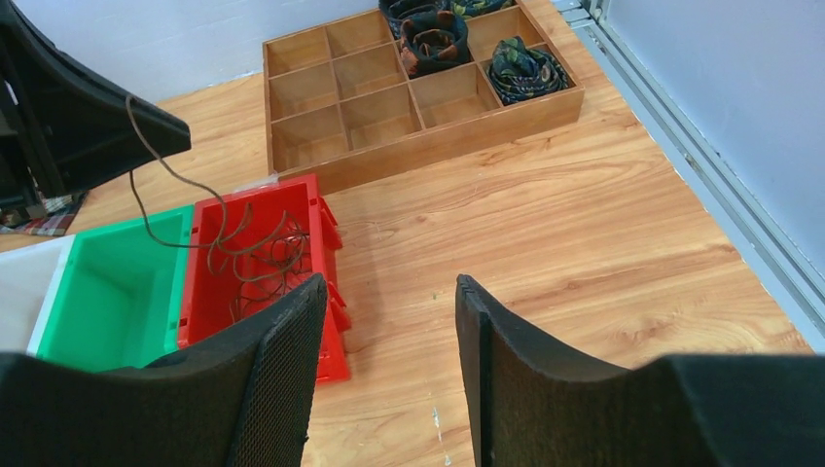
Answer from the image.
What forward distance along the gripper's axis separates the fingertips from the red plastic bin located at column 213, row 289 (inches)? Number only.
4.7
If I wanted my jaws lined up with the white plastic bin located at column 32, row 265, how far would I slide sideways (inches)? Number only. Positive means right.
-14.3
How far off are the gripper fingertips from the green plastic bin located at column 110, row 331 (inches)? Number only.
15.1
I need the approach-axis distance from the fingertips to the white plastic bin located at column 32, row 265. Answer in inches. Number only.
6.1
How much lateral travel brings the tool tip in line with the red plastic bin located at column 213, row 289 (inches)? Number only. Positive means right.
-6.6
